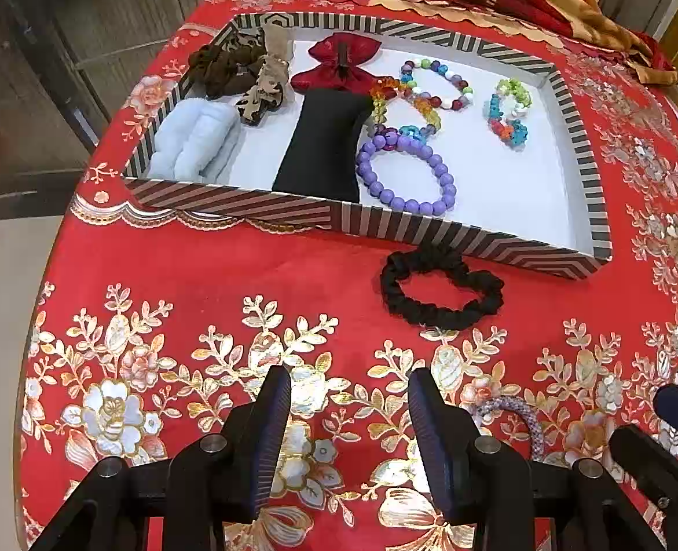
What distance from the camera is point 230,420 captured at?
0.297ft

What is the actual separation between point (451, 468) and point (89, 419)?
221 millimetres

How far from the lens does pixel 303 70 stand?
0.954ft

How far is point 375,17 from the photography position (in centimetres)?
27.6

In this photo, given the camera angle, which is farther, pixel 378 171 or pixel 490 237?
pixel 378 171

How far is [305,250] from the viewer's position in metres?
0.221

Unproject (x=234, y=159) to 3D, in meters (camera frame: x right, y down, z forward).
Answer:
(-0.078, -0.086, 0.247)

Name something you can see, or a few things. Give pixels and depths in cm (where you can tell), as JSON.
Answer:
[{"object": "purple bead bracelet", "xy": [406, 170]}, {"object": "silver-lilac beaded bracelet", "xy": [512, 419]}, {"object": "striped tray", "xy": [597, 187], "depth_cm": 20.5}, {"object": "red bow", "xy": [338, 62], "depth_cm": 26.9}, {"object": "black pouch", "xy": [326, 146], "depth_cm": 21.5}, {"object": "black scrunchie", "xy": [439, 288], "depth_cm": 21.1}]

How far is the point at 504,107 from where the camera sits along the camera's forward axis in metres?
0.278

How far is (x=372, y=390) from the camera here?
189 millimetres

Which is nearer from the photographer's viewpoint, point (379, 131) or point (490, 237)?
point (490, 237)

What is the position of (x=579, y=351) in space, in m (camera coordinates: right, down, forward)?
(0.161, 0.049, 0.196)

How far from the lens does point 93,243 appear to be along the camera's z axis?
219 millimetres

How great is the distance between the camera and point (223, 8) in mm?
357

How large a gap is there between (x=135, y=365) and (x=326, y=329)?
0.402ft

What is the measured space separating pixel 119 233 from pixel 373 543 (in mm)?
262

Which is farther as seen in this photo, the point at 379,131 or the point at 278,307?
the point at 379,131

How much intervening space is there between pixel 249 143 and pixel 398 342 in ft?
0.592
